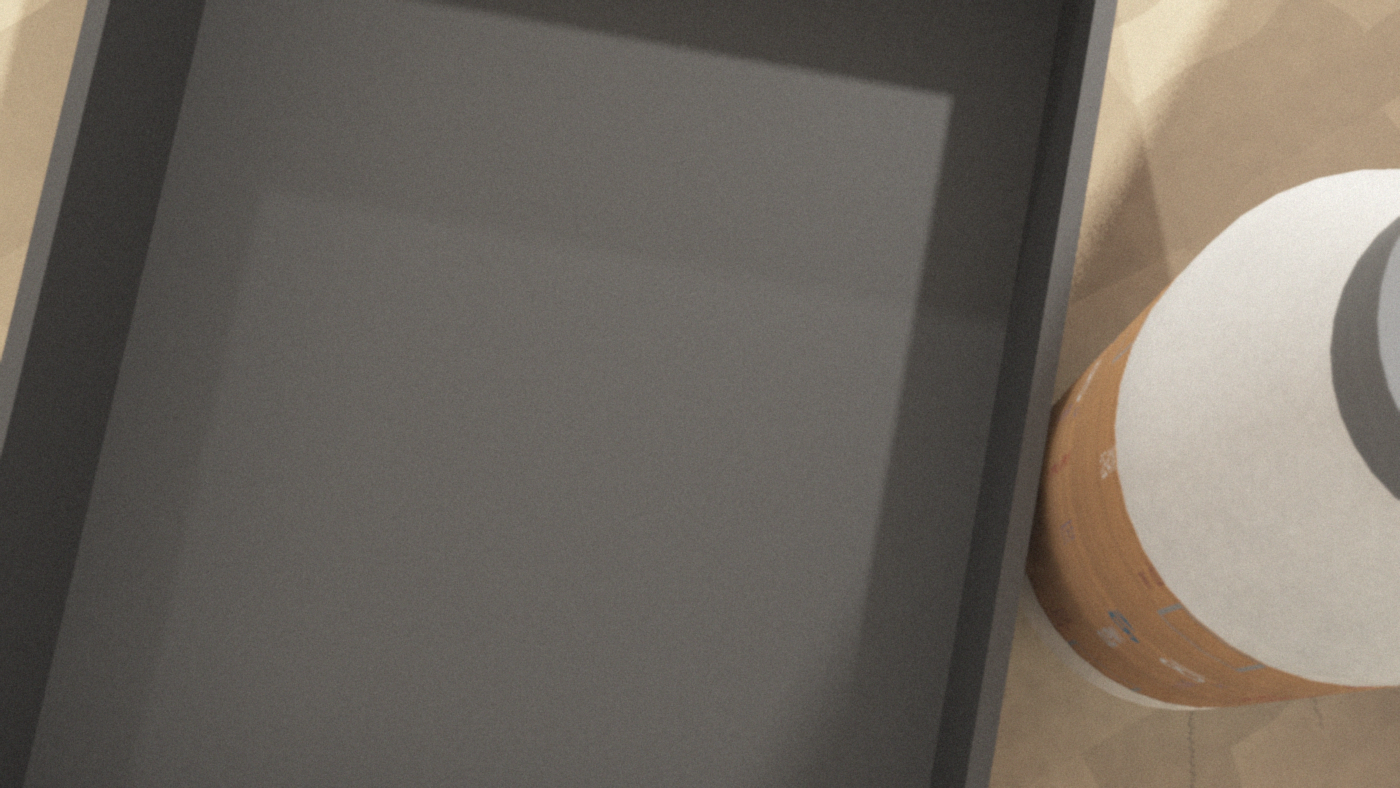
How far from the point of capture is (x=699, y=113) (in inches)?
12.49

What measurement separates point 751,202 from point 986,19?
0.042 metres

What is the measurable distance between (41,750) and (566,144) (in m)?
0.108

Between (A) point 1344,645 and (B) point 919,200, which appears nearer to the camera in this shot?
(A) point 1344,645

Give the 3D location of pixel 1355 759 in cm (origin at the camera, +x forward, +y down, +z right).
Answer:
(30.6, 4.9, 8.8)

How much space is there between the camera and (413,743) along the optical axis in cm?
30.3

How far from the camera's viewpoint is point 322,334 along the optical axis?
1.024 feet

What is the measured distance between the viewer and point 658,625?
1.003 feet

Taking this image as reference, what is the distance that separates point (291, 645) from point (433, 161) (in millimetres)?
69

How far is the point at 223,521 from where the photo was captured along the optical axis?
12.12 inches

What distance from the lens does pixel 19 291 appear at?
0.892ft

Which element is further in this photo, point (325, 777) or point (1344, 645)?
point (325, 777)

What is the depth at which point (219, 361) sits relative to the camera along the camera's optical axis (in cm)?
31.1

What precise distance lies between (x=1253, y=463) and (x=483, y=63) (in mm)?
153

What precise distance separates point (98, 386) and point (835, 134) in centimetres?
10.5

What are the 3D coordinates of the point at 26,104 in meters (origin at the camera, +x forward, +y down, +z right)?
(0.320, -0.041, -0.094)

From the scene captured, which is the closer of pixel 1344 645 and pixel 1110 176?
pixel 1344 645

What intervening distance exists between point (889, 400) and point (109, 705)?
0.112 m

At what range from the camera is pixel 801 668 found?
1.000 ft

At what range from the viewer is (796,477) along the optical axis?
1.014 feet

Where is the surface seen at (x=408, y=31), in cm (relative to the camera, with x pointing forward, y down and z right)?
(31.9, -5.1, -4.1)
